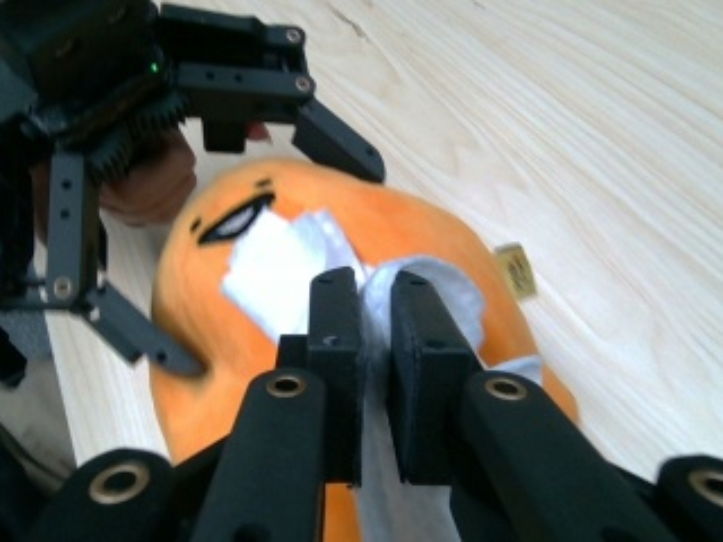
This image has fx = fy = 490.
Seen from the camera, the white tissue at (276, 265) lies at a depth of 12.6 centimeters.
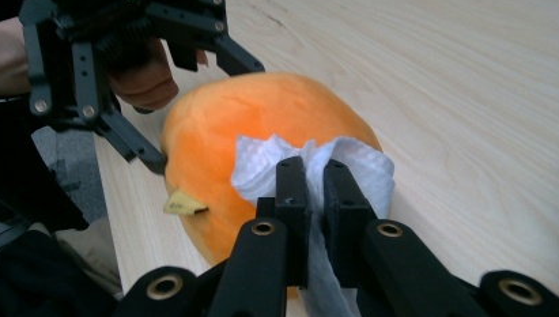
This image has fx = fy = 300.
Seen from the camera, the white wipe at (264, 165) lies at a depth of 10.9 centimeters.
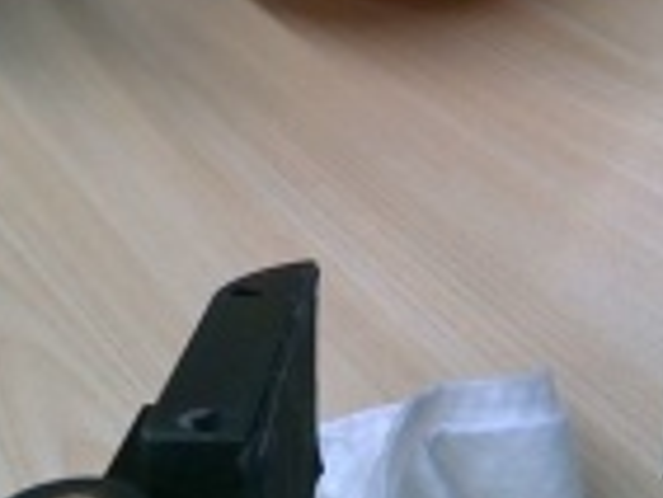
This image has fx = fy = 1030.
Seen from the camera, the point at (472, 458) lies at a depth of 15.5 centimeters.
